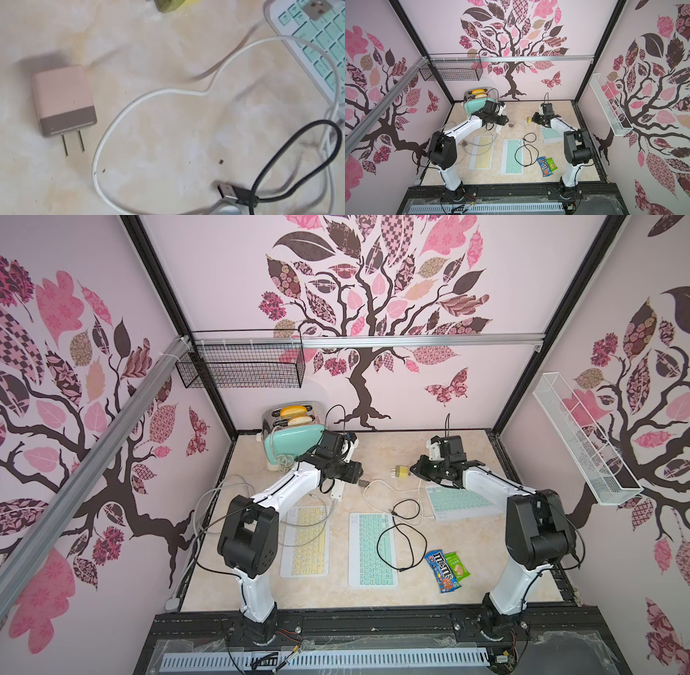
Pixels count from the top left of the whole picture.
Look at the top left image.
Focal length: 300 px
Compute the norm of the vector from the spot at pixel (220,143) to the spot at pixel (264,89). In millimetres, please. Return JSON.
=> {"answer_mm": 72}
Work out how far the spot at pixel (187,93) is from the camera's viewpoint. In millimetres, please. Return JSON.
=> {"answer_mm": 284}
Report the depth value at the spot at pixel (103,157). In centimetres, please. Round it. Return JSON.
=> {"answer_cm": 24}
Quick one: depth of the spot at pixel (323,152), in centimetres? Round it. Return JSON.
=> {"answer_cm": 35}
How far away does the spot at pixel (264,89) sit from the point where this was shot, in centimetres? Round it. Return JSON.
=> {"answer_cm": 33}
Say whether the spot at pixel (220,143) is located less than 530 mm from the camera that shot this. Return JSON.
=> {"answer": true}
